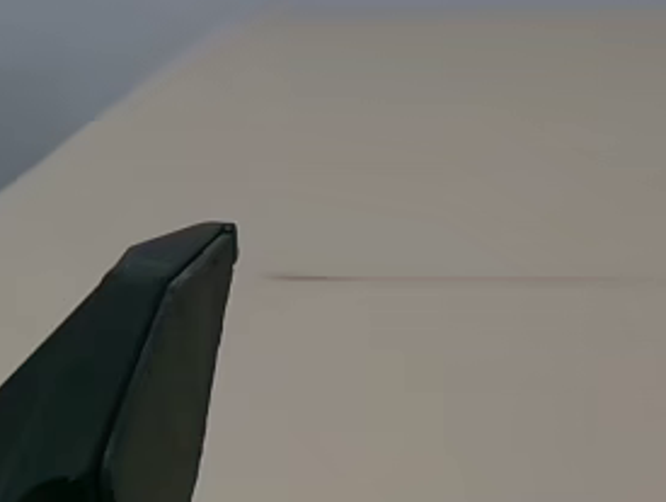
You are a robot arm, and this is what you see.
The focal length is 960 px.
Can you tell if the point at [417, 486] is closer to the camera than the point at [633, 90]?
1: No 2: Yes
2

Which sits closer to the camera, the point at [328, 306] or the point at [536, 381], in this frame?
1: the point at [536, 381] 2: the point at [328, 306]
1

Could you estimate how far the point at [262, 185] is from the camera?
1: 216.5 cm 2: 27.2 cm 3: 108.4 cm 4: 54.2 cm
4

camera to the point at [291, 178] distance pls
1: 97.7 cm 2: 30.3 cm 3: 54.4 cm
3

